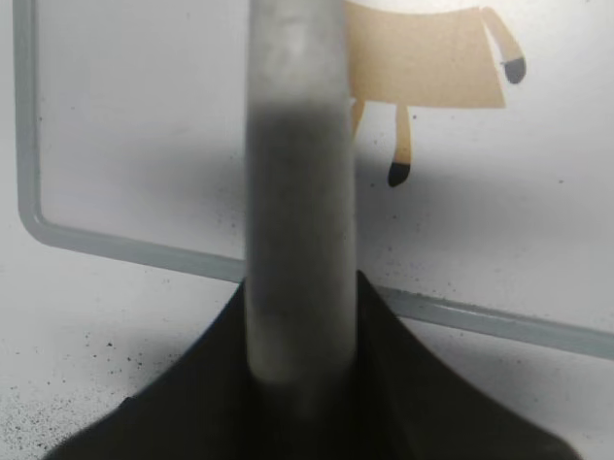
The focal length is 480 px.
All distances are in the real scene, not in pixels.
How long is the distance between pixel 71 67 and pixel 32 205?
4.8 cm

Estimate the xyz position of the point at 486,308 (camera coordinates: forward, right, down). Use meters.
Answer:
(0.137, 0.051, 0.022)

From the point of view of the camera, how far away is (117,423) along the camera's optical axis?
0.211 ft

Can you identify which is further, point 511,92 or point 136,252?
point 136,252

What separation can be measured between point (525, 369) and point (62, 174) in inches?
6.17

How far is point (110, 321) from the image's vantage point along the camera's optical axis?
0.176 metres

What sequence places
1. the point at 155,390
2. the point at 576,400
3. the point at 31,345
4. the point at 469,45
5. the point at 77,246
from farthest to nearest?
the point at 31,345
the point at 77,246
the point at 576,400
the point at 469,45
the point at 155,390

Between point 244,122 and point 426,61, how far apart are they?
0.175ft

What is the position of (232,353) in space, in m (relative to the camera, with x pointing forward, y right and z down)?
(0.083, -0.013, 0.021)

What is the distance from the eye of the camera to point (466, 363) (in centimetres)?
14.7

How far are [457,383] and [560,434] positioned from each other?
9.8 centimetres

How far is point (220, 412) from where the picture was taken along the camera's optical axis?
0.067 m

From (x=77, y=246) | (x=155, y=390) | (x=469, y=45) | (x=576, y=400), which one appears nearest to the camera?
(x=155, y=390)

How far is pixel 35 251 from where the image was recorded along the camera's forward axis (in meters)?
0.174

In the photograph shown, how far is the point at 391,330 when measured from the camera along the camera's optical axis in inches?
3.55

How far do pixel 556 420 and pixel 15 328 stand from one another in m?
0.192

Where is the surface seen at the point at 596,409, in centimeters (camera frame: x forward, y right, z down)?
(14.2, 8.4, 5.2)

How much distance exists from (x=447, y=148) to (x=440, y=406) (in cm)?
7.8

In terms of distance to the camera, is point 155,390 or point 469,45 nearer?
point 155,390

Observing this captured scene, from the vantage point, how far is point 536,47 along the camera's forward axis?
11.6cm

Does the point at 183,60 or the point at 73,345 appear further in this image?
the point at 73,345

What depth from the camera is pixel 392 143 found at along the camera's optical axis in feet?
0.426

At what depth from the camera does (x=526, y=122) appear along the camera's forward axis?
0.121 meters
